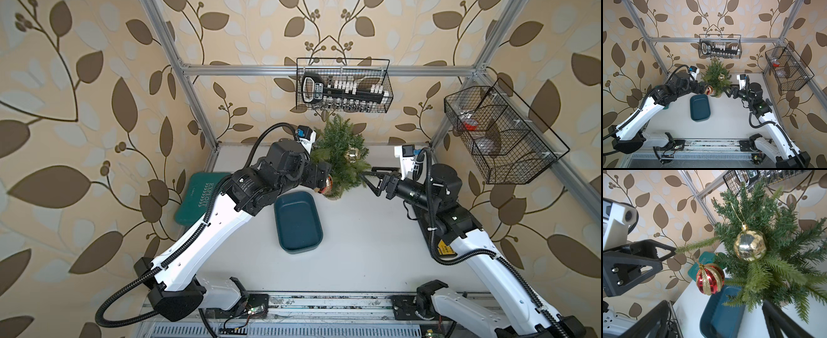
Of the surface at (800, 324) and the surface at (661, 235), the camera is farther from the surface at (661, 235).
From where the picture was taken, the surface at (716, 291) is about 23.6 cm away.
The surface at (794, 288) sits 18.3 cm from the camera.
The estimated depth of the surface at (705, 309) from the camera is 47.1 cm.
